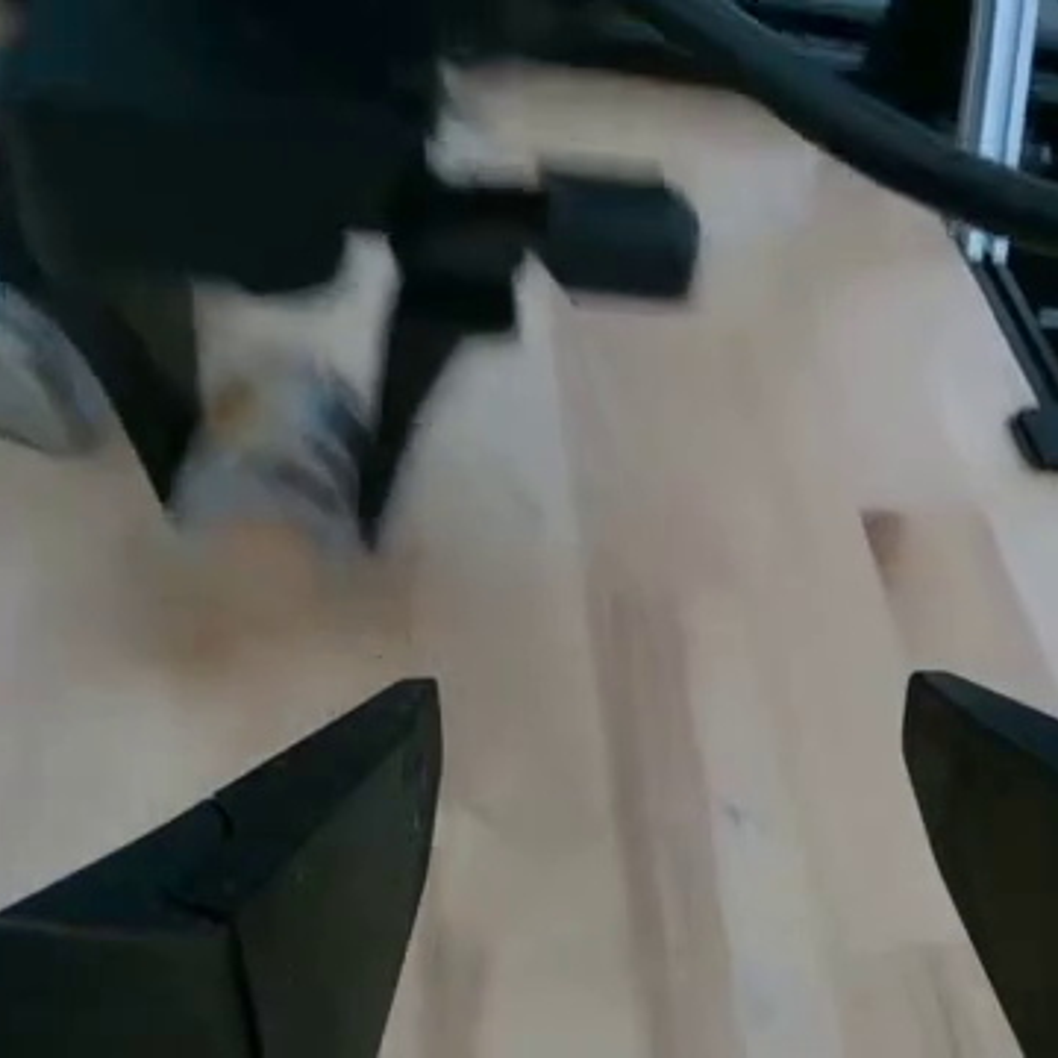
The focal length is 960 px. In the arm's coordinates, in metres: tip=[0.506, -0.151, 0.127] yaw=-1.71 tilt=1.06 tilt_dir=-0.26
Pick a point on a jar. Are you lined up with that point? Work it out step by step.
Jar: pixel (280, 456)
Going straight down, the gripper lands at: (501, 992)
Error right in the image ≈ -0.064 m
Error up in the image ≈ 0.099 m
Image right, in the arm's axes = (cos(yaw), sin(yaw)) = (cos(-1.71), sin(-1.71)) = (-0.139, -0.990)
Image up, in the arm's axes = (-sin(yaw), cos(yaw)) = (0.990, -0.139)
Move = error right × image right + error up × image up = -0.064 × (-0.139, -0.990) + 0.099 × (0.990, -0.139) = (0.107, 0.050) m
New position = tip + move = (0.506, -0.151) + (0.107, 0.050) = (0.613, -0.101) m
Distance to move = √(0.107² + 0.050²) = 0.118 m
Lined up (within 0.02 m)? 0.118 ≥ 0.02, so no
